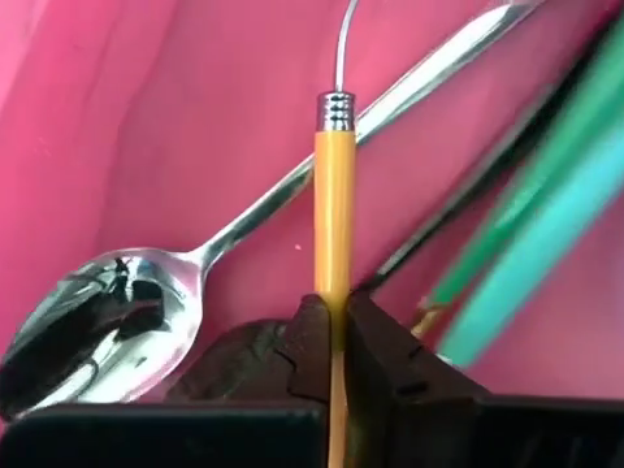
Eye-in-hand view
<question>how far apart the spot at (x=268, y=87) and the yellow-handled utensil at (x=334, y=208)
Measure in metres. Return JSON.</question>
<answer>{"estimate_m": 0.046}</answer>
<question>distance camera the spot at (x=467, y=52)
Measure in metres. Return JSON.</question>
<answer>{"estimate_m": 0.120}</answer>
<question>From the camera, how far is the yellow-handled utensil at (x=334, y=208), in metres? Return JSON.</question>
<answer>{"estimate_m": 0.103}</answer>
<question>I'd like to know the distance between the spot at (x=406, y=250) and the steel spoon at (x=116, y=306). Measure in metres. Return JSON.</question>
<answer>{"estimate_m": 0.084}</answer>
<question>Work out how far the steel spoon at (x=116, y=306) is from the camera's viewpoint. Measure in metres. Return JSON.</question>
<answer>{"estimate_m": 0.110}</answer>
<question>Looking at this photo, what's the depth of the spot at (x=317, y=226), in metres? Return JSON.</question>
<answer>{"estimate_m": 0.105}</answer>
